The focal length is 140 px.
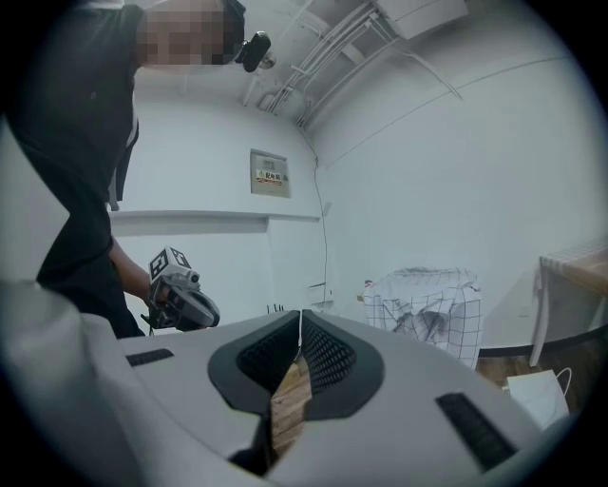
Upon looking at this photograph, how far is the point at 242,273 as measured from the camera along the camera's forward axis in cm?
135.0

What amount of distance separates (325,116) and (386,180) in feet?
4.85

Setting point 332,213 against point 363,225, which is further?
point 332,213

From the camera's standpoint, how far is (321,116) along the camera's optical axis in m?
1.75

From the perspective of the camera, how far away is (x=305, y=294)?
1.56 metres

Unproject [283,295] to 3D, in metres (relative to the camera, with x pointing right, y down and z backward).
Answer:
(-0.207, 0.548, -1.427)

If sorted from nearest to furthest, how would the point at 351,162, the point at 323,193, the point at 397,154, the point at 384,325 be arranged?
the point at 384,325, the point at 397,154, the point at 351,162, the point at 323,193

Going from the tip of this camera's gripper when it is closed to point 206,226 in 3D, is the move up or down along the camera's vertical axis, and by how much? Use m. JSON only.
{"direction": "up", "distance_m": 0.202}

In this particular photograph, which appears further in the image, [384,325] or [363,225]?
[363,225]

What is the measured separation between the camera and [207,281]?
3.808 feet

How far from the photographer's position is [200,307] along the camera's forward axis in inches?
8.00

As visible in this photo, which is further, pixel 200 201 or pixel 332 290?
pixel 332 290

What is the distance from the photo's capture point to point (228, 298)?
1.23 m

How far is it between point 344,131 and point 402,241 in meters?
1.50

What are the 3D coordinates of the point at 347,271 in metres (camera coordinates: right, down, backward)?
(0.504, 0.338, -1.603)

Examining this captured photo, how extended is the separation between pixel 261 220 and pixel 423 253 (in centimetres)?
158.8

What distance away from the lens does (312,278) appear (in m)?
1.63

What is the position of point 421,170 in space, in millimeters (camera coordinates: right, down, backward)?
(987, -600, -933)

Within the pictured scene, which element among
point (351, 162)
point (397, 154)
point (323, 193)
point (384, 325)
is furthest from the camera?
point (323, 193)

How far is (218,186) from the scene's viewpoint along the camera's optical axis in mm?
1186

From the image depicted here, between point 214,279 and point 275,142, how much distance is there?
1.75 m

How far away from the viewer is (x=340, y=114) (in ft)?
5.04

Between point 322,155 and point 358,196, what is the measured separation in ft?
2.95

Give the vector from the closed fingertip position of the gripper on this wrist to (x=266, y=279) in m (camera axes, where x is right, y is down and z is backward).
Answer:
(-0.385, 0.337, -1.362)

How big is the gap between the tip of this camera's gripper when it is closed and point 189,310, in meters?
0.22

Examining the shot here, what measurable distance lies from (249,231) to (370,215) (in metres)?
1.26

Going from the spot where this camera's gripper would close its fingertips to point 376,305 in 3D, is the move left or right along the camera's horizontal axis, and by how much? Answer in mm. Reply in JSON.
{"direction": "right", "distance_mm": 404}
